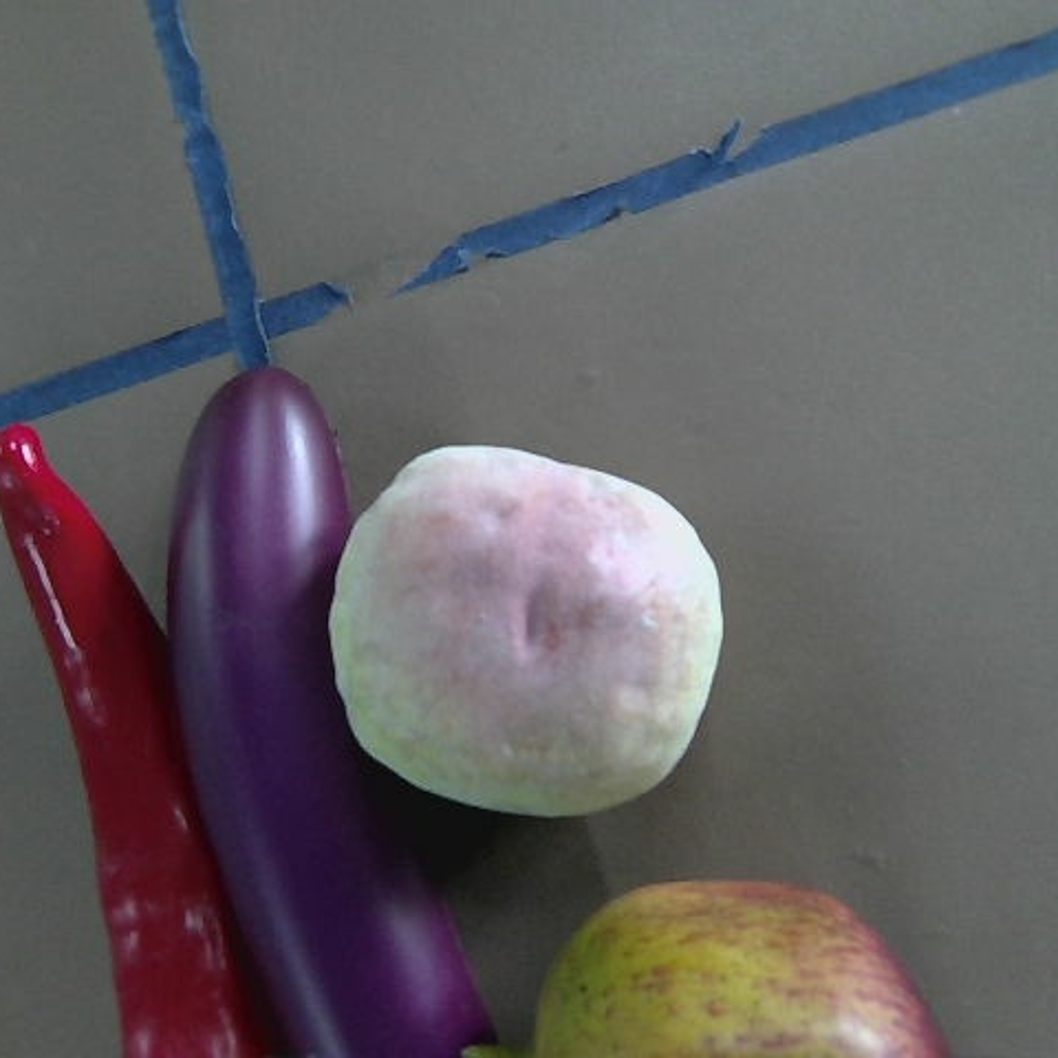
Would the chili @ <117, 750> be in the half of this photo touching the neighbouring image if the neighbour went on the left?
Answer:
yes
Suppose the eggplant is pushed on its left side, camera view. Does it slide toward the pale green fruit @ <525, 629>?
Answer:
yes
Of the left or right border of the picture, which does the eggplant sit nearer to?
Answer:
left
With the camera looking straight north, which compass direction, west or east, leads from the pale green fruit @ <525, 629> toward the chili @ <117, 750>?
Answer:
west
